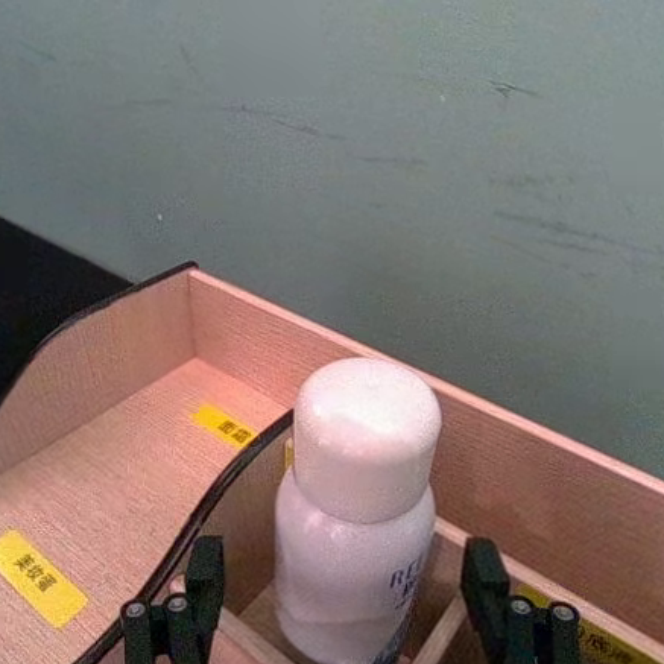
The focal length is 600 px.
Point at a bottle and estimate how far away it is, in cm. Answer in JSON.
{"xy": [356, 505], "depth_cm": 14.1}
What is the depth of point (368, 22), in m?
0.311
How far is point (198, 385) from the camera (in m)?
0.313
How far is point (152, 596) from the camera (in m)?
0.192
